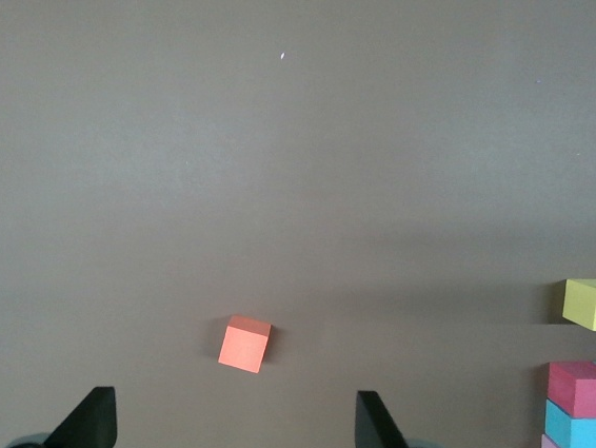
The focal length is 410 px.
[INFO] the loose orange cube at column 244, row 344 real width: 6.5 cm
